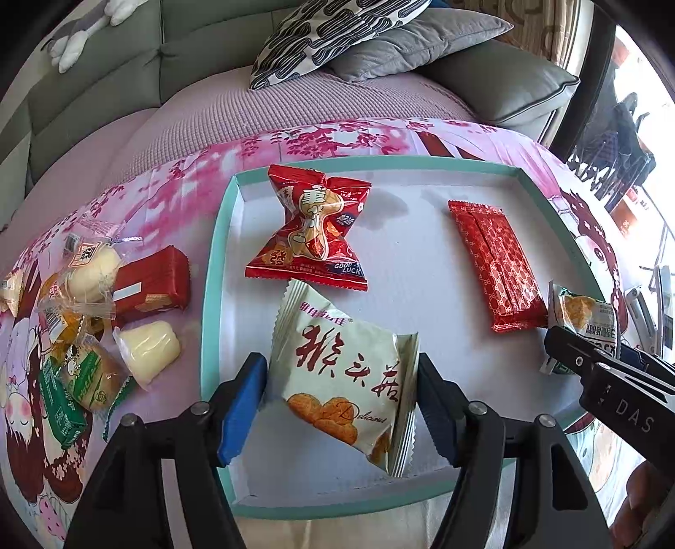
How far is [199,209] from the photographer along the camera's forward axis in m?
0.21

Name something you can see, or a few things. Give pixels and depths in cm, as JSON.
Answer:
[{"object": "flat red patterned packet", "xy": [498, 270], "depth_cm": 15.9}, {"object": "red peanut packet", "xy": [312, 228], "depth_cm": 13.7}]

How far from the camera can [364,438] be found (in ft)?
0.30

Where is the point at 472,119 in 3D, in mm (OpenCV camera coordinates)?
(249, -314, 350)

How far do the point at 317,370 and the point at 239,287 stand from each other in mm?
94

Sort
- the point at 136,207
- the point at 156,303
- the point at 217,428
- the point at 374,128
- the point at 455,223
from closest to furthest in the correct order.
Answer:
the point at 217,428 < the point at 156,303 < the point at 455,223 < the point at 136,207 < the point at 374,128

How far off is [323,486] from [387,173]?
23.5cm

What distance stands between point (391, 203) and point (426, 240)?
0.04 metres

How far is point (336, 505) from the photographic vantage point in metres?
0.09

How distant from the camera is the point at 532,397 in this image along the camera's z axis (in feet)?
0.41

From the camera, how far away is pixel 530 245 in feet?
0.61

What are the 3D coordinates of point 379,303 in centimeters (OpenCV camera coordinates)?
(2.7, 0.8, 16.1)

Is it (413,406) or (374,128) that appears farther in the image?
(374,128)

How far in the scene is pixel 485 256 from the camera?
165mm

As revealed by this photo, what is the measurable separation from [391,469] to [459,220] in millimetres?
183

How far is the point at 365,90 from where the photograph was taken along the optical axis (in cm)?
33.0

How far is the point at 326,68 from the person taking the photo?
360 mm

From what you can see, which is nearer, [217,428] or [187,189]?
[217,428]
